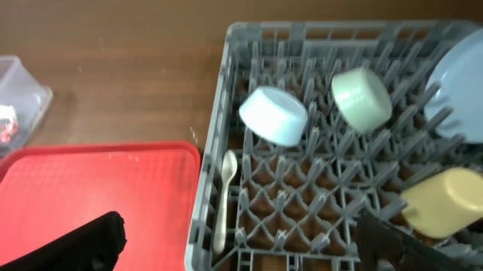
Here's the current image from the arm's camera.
Ignoring sideways offset, the yellow cup located at (x=445, y=202) is ahead of the fingertips along the gripper's pointing direction by seventeen centimetres.
Measured at the fingertips, my distance to the spoon located at (x=224, y=197) is thirty centimetres.
Measured sideways from the fingers, the position of the yellow cup located at (x=445, y=202) is twenty-six centimetres right.
